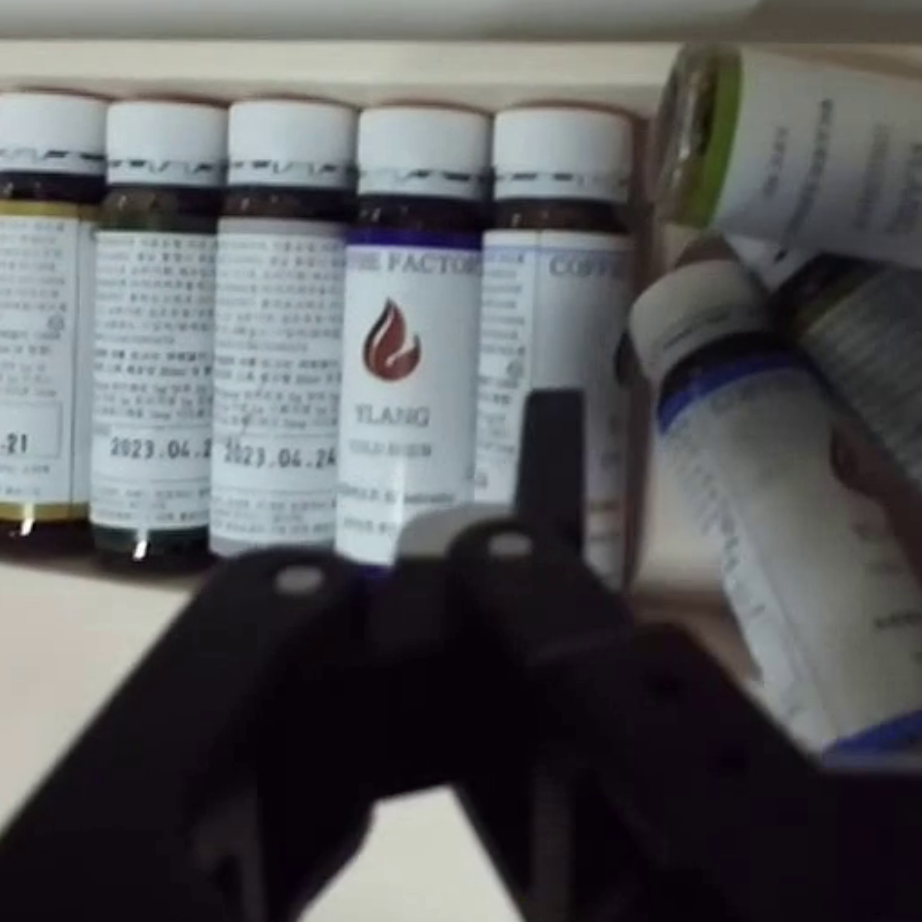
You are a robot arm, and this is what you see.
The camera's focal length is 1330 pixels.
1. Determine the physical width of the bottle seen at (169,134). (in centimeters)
From the image, the width of the bottle seen at (169,134) is estimated at 2.0 centimeters.
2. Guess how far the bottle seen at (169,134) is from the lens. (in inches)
The camera sees the bottle seen at (169,134) at a depth of 8.5 inches.
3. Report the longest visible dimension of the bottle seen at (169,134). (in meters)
The estimated length of the bottle seen at (169,134) is 0.077 meters.
